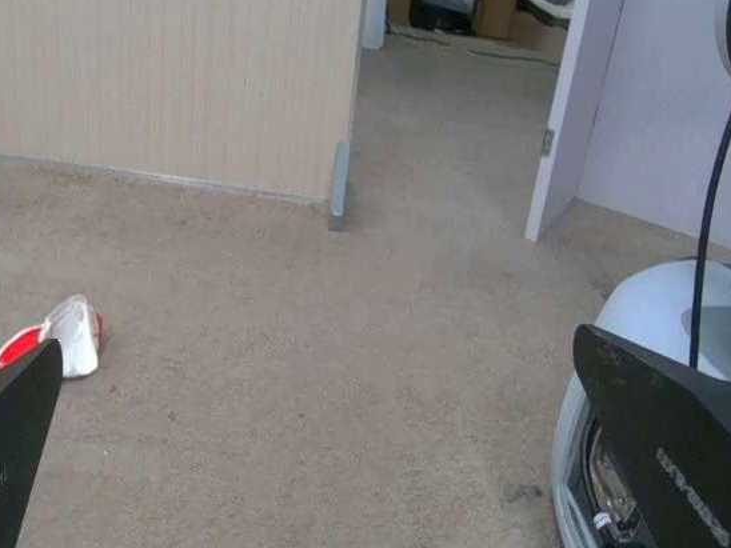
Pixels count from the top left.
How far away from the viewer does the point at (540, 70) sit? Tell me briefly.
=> The depth of the point at (540, 70) is 3442 millimeters.
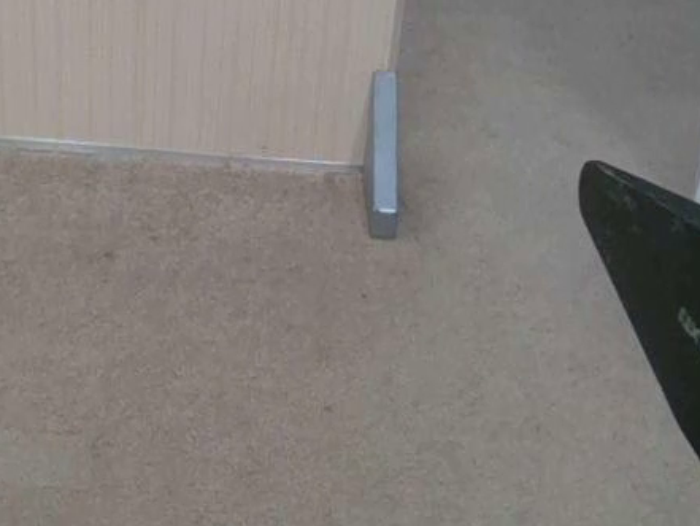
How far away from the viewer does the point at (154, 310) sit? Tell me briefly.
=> The depth of the point at (154, 310) is 803 millimeters.
